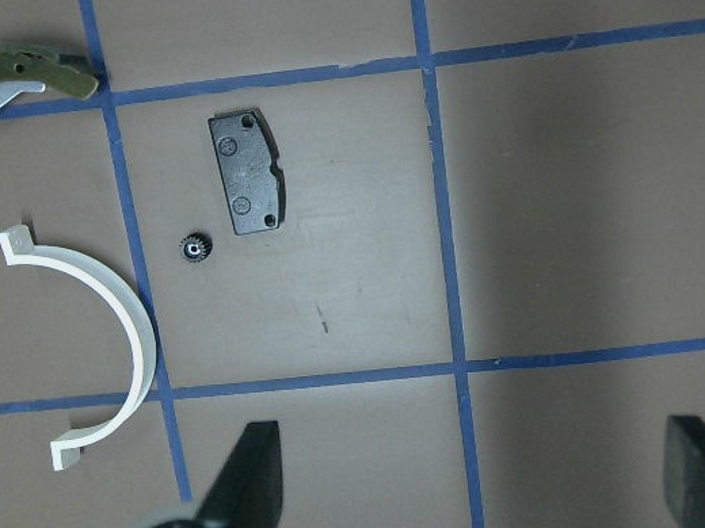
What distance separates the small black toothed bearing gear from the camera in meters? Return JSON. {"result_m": 0.48}
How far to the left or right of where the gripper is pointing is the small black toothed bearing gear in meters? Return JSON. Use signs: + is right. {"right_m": -0.19}
